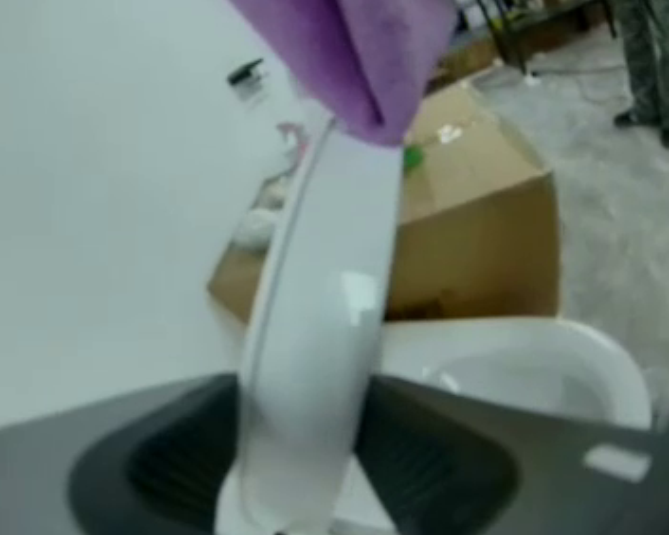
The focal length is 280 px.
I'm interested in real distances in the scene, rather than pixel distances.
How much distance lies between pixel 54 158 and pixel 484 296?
97.1 centimetres

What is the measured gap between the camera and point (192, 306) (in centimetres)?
69.1

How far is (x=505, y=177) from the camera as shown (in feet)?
1.360

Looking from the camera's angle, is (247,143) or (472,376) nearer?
(472,376)

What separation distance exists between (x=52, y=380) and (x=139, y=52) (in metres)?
0.986

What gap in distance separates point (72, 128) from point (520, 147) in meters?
0.957

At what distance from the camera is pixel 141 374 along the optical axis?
53.1 centimetres

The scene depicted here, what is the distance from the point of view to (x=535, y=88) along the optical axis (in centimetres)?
163.3

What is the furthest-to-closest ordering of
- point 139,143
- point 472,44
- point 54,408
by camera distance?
point 472,44 > point 139,143 > point 54,408

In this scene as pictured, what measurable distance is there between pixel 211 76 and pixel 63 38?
600 millimetres

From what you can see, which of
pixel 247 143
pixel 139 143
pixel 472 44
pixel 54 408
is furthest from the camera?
pixel 472 44

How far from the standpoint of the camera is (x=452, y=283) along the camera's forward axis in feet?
1.802

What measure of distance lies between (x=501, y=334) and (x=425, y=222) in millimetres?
222

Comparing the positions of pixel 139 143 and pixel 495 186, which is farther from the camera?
pixel 139 143

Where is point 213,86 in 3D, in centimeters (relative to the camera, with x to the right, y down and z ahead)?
(-47.5, -73.0, 94.7)

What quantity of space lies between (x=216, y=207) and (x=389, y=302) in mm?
601

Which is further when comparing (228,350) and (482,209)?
(228,350)

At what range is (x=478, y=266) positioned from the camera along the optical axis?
51.1 centimetres

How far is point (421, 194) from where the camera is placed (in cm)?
51.4

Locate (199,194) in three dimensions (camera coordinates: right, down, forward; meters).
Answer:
(-0.410, -0.221, 0.794)

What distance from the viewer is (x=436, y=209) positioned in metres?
0.457

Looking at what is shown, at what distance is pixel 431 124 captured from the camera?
2.238 ft

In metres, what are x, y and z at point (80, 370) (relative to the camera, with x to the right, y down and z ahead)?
(-0.483, 0.218, 0.420)
